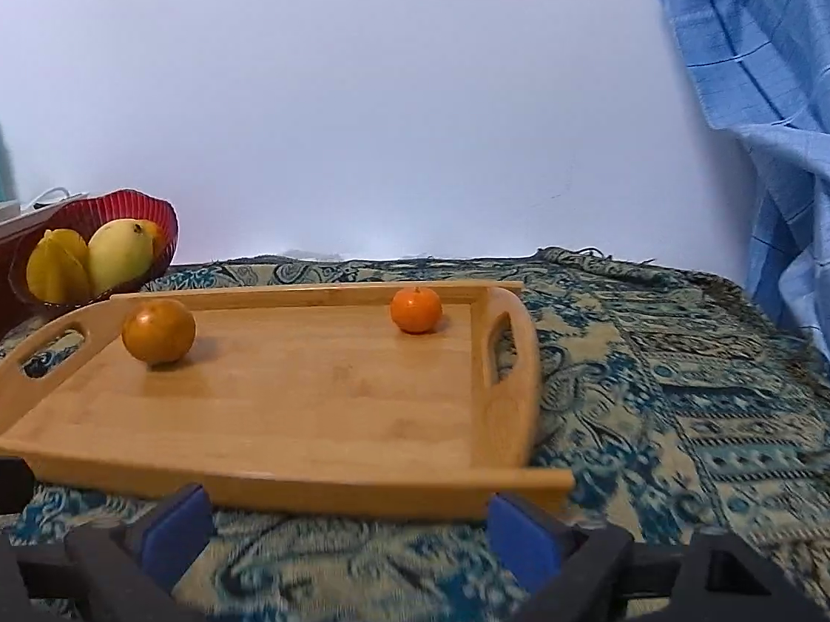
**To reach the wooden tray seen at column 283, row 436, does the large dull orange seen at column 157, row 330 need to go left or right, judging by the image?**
Right

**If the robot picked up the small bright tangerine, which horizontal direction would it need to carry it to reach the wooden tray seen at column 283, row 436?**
Left

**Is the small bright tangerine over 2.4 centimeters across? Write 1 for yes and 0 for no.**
1

